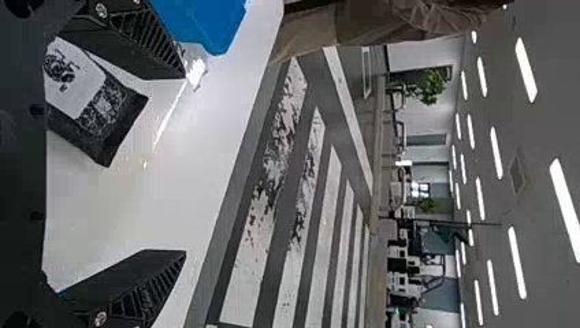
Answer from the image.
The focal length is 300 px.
the packet at pixel (95, 103) depth value: 0.28 metres
the spot at pixel (71, 123) z distance from camera: 0.26 metres
